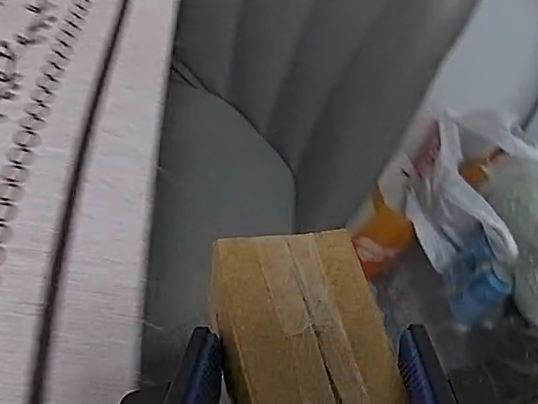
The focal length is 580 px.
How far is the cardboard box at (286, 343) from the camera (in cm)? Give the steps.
Real span: about 3.5 cm
Endpoints: (228, 362), (381, 313)
Apparent span = sqrt((381 - 228)^2 + (362 - 313)^2) = 161 px
Distance = focal length * real span / apparent span = 580 * 3.5 / 161 = 12.6 cm
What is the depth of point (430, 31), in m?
0.473
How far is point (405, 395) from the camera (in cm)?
11.3
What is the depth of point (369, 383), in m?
0.114
